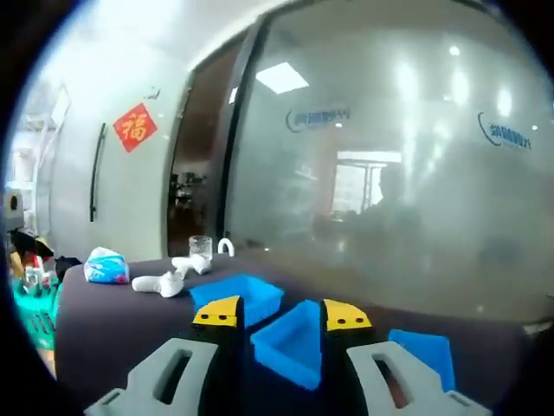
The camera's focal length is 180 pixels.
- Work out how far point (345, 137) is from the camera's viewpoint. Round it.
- 48 cm
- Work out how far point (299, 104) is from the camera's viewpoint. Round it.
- 57 cm
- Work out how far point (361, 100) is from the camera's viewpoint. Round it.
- 44 cm
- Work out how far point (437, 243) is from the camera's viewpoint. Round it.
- 34 cm
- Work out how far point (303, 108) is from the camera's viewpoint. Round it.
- 56 cm
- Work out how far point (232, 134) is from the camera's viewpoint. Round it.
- 74 cm
